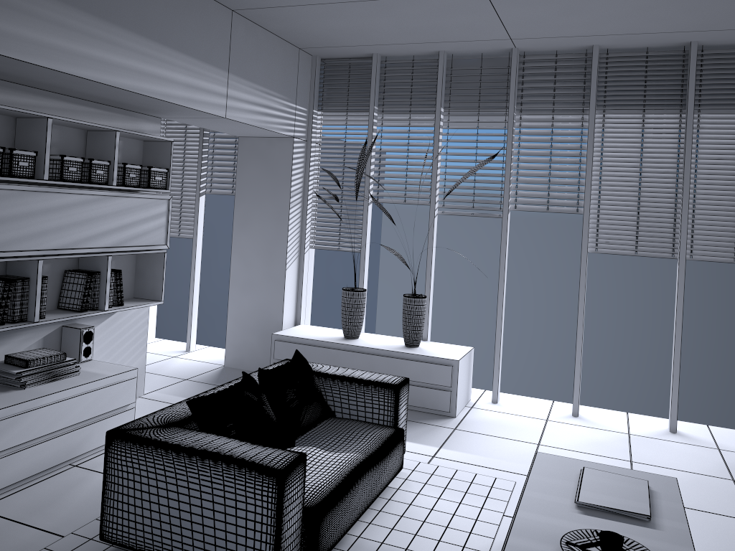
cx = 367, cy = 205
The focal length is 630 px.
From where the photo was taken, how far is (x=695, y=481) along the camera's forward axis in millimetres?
3982

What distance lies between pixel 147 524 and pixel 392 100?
4200 mm

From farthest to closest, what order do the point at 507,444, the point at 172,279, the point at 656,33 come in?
the point at 172,279
the point at 656,33
the point at 507,444

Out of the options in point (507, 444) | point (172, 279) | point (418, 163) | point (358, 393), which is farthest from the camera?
point (172, 279)

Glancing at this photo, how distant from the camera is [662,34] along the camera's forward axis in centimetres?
482

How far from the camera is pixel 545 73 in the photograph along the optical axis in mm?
5666

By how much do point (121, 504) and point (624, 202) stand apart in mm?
4244

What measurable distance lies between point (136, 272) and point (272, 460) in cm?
276

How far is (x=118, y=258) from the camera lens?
4.69 meters

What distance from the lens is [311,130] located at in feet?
20.1

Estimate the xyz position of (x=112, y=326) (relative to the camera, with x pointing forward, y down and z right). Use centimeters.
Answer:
(469, 90, -189)

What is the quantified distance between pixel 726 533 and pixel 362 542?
6.34 feet

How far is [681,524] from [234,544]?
1792 mm

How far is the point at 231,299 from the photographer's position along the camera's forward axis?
609cm

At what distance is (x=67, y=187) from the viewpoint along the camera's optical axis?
153 inches

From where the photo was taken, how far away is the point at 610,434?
4777 mm

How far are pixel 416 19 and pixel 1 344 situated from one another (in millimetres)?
3581

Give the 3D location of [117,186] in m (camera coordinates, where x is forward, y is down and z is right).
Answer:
(4.28, -0.12, -1.69)

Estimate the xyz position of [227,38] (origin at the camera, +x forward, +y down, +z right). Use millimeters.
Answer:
(4820, -1271, -1069)

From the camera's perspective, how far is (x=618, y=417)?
522cm

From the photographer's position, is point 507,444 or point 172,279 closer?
point 507,444

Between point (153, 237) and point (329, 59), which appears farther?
point (329, 59)

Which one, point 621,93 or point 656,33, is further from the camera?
point 621,93
